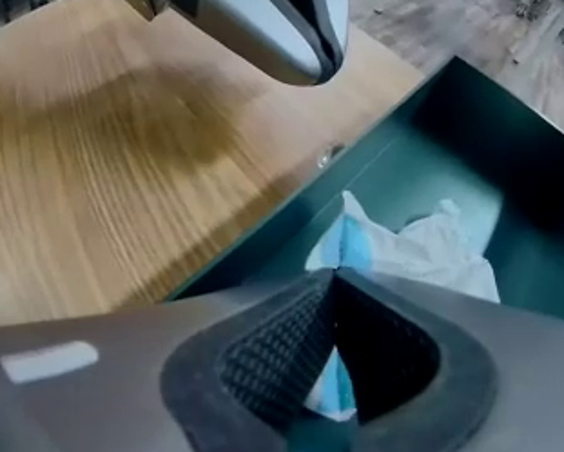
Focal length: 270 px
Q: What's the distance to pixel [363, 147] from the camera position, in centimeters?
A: 13.3
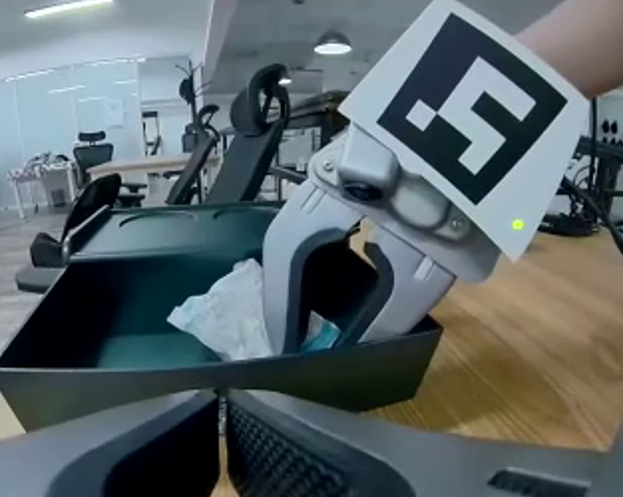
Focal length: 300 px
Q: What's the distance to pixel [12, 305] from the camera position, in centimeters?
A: 136.7
